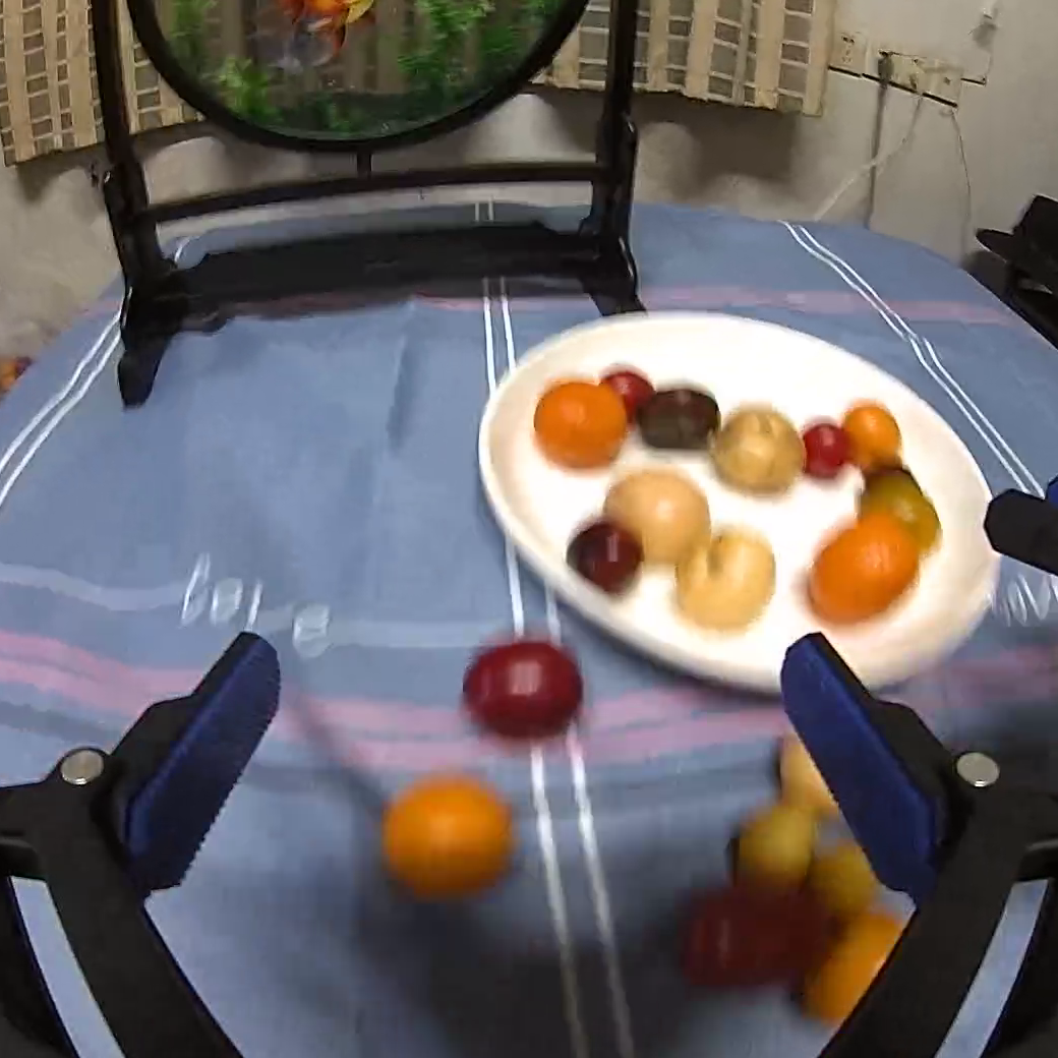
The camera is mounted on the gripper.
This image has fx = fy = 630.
left or right: which way must the pale yellow fruit near (x=779, y=838) shift to be centred horizontally in the frame?
left
As the image shows it, is the round orange fruit near (x=446, y=834) left or right of the pale yellow fruit near (x=779, y=838)?
left
In the picture, would the pale yellow fruit near (x=779, y=838) be moved right or left to get to the glossy round red fruit near (x=525, y=687)?
left
From this view, does the glossy round red fruit near (x=525, y=687) appear wider than 7 centimeters?
No
